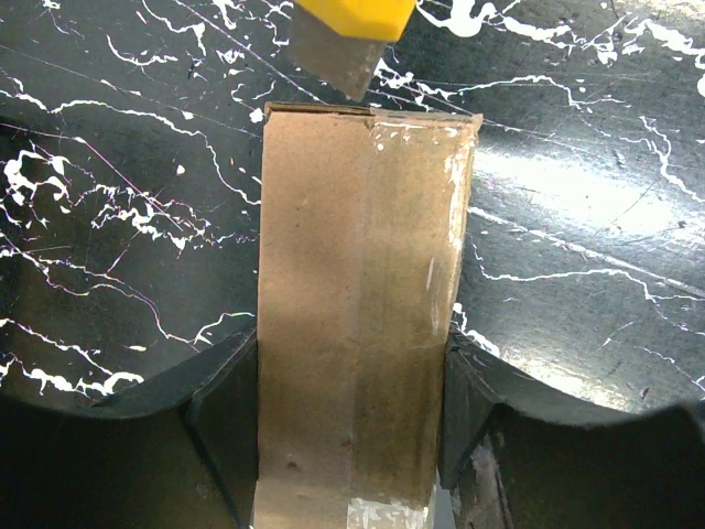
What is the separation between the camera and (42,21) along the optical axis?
218 mm

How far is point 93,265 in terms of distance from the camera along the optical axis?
0.236m

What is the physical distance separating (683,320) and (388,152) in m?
0.161

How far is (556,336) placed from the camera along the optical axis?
0.192 m

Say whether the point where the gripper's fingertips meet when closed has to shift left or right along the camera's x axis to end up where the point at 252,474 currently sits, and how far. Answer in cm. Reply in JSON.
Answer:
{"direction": "left", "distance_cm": 2.6}

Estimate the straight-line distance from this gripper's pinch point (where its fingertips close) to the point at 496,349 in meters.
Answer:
0.086

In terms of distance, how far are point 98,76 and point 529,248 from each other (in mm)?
228

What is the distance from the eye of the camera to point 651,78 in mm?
169

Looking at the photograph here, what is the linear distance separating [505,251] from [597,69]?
0.082m

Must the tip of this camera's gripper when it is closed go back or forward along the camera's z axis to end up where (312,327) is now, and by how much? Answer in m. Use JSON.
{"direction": "back", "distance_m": 0.037}

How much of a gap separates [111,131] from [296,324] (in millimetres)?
176

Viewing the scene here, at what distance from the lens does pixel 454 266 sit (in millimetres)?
107

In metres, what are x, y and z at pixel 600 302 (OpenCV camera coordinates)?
(0.108, 0.015, 0.186)

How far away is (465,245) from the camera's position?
194 millimetres

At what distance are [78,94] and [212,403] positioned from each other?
0.214m

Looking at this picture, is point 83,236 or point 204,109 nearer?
point 204,109

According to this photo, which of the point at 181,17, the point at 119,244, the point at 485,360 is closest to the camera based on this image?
the point at 485,360

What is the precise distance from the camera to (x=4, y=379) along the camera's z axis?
262 mm

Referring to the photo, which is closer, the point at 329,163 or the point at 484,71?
the point at 329,163

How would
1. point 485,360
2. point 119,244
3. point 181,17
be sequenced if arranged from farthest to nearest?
1. point 119,244
2. point 181,17
3. point 485,360

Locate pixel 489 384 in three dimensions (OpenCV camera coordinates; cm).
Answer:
(2.8, 2.4, 8.7)

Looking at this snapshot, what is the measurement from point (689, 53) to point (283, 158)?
6.63 inches

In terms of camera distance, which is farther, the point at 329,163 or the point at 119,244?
the point at 119,244

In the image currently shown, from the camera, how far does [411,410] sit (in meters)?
0.113

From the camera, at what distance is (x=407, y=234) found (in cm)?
10.6

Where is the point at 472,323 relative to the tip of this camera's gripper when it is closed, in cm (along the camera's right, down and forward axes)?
(5.7, 0.6, 5.0)

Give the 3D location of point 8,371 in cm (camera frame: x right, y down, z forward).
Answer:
(-21.2, 6.3, 26.1)
